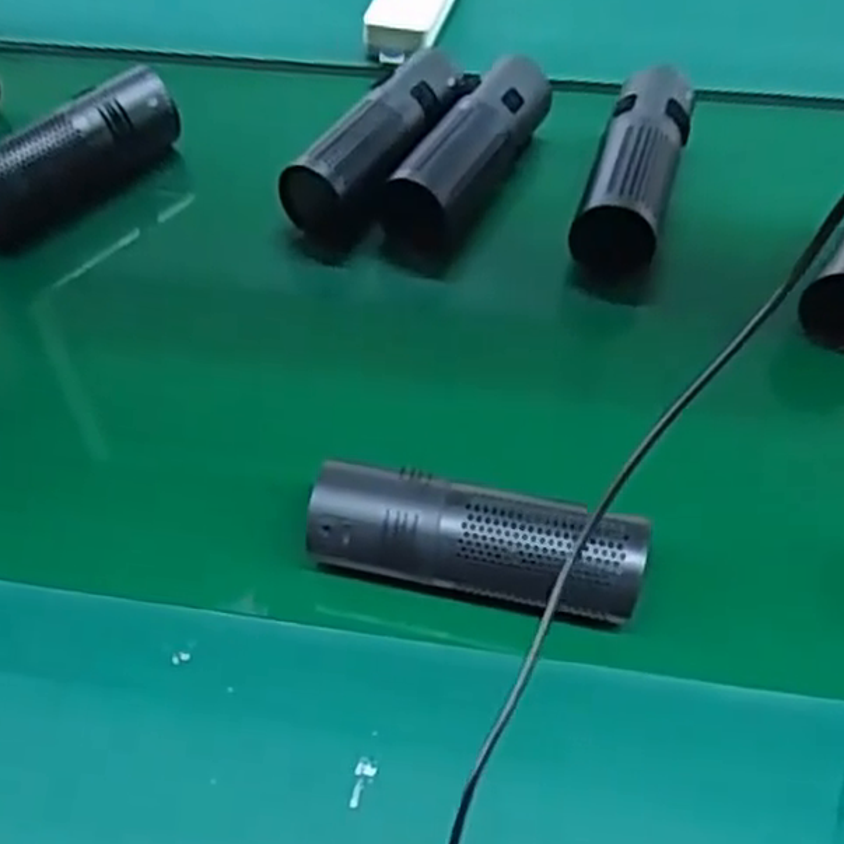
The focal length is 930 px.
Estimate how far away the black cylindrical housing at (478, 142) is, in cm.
65.5
